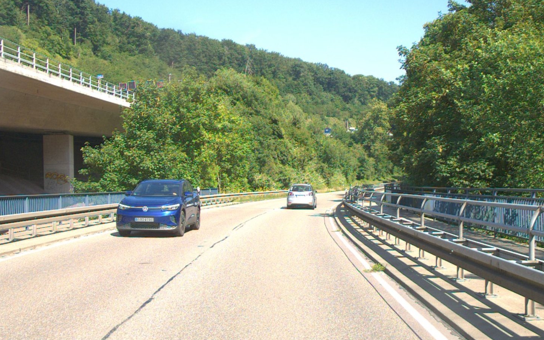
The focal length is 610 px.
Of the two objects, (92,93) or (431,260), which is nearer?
(431,260)

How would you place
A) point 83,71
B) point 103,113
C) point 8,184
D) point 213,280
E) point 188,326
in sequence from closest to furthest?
point 188,326 < point 213,280 < point 83,71 < point 8,184 < point 103,113

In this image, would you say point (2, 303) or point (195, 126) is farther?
point (195, 126)

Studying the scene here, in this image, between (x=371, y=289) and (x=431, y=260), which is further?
(x=431, y=260)

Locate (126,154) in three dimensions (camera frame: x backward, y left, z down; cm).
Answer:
(-3427, 814, -80)

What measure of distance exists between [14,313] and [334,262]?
638 cm

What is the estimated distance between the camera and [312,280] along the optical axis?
953 centimetres

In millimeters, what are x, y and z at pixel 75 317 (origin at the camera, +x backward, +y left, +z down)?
(-6833, 2196, 1571)

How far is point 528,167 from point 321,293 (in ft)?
40.1

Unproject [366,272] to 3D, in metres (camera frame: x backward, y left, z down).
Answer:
(-10.59, -1.65, 1.71)

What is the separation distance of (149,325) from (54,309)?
4.92 ft

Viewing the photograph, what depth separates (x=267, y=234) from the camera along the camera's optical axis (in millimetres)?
18015

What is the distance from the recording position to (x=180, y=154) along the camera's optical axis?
4308 centimetres

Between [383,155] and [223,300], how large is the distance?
2078cm

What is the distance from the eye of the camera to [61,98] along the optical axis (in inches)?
2127

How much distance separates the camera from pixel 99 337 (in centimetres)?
595

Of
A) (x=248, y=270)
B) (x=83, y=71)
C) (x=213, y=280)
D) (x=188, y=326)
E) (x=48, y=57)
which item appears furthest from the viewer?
(x=83, y=71)

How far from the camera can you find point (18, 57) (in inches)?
1493

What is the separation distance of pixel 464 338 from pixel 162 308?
11.6 ft

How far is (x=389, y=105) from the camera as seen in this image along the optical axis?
83.2ft

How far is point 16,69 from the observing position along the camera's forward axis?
3699 cm

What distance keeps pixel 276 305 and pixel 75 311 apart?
2430 millimetres

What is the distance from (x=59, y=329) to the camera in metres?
6.24
